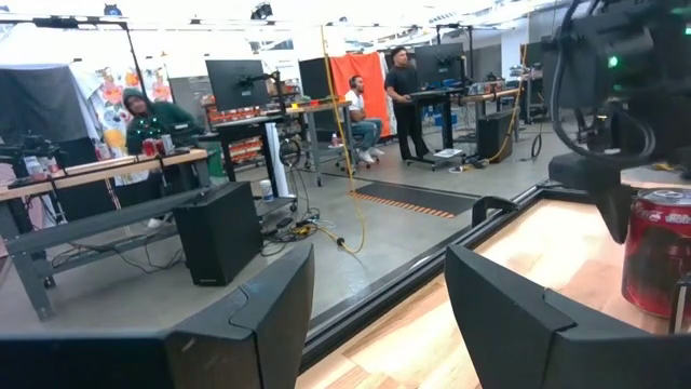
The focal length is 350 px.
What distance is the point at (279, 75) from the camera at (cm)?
Approx. 309.5 centimeters
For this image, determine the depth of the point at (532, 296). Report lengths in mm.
Approx. 71 millimeters
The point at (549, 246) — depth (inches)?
Approx. 20.5 inches
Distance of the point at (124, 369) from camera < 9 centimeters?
Yes
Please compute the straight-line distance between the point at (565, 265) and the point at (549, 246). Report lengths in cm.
Approx. 5.3 centimeters
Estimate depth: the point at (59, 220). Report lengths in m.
Approx. 2.518 meters
